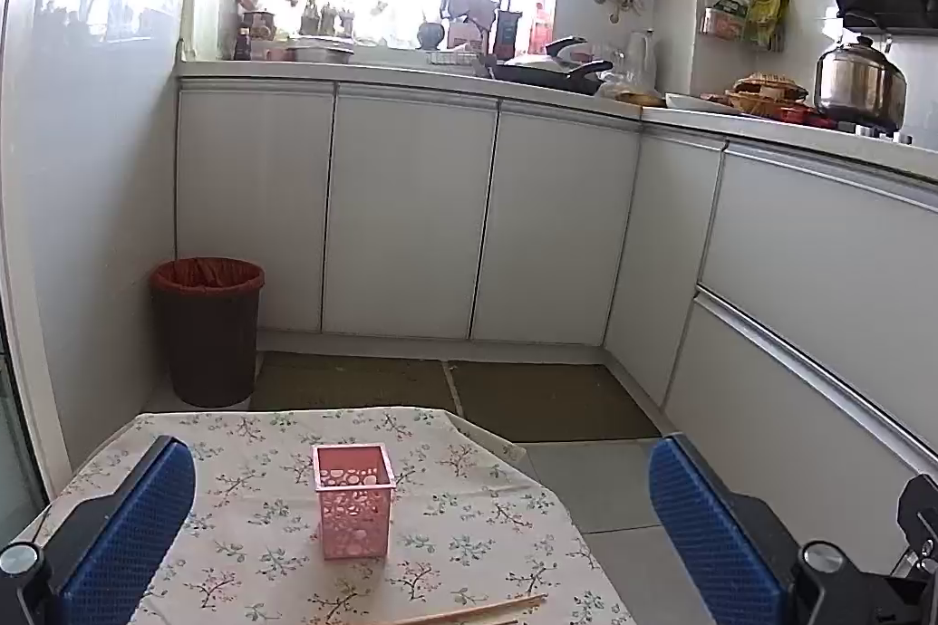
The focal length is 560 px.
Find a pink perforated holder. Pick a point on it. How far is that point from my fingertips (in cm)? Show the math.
Where the fingertips would meet: pixel (424, 433), depth ≈ 13.1 cm
Pink perforated holder: pixel (367, 468), depth ≈ 58.0 cm
Forward = object depth - fingertip depth = 58.0 - 13.1 = 44.9 cm
Right of the fingertips ≈ -6.3 cm
Down from the fingertips ≈ 16.1 cm
Total distance = √(forward² + right² + down²) = √(44.9² + (-6.3)² + 16.1²) = 48.1 cm
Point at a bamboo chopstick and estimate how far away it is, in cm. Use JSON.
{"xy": [533, 599], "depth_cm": 49.8}
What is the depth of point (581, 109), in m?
1.367
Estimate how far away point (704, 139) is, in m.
1.111
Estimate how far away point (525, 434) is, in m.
1.283
